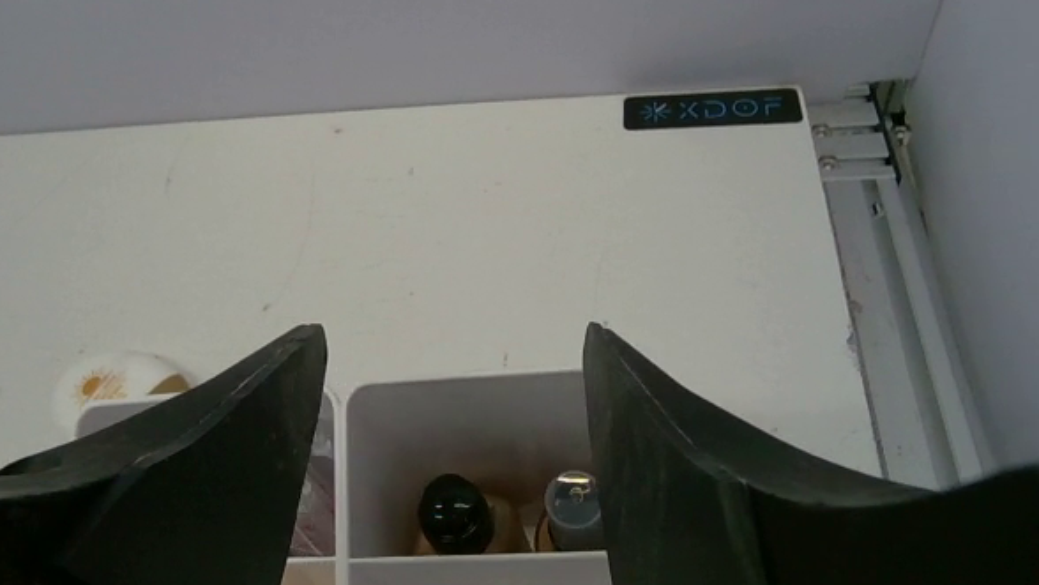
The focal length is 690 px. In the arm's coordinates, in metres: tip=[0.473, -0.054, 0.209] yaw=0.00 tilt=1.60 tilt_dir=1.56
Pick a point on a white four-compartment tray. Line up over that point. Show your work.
White four-compartment tray: at (463, 409)
Where the gripper would land: (526, 531)
Offset right in the picture ≈ -0.013 m
Offset up in the picture ≈ 0.023 m
Picture right, in the arm's axes = (cos(yaw), sin(yaw)) = (cos(0.00), sin(0.00)) = (1.000, 0.000)
Picture up, in the arm's axes = (-sin(yaw), cos(yaw)) = (0.000, 1.000)
Move = offset right × picture right + offset up × picture up = -0.013 × (1.000, 0.000) + 0.023 × (0.000, 1.000) = (-0.013, 0.023) m
Target = tip + move = (0.473, -0.054) + (-0.013, 0.023) = (0.460, -0.031) m
Distance to move = √((-0.013)² + 0.023²) = 0.026 m
Already lined up (within 0.02 m)? 0.026 ≥ 0.02, so no
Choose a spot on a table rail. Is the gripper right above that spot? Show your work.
Table rail: at (861, 258)
Where the gripper would land: (526, 531)
Offset right in the picture ≈ 0.180 m
Offset up in the picture ≈ 0.167 m
Picture right, in the arm's axes = (cos(yaw), sin(yaw)) = (cos(0.00), sin(0.00)) = (1.000, 0.000)
Picture up, in the arm's axes = (-sin(yaw), cos(yaw)) = (0.000, 1.000)
Move = offset right × picture right + offset up × picture up = 0.180 × (1.000, 0.000) + 0.167 × (0.000, 1.000) = (0.180, 0.167) m
Target = tip + move = (0.473, -0.054) + (0.180, 0.167) = (0.653, 0.113) m
Distance to move = √(0.180² + 0.167²) = 0.246 m
Lined up (within 0.02 m)? 0.246 ≥ 0.02, so no
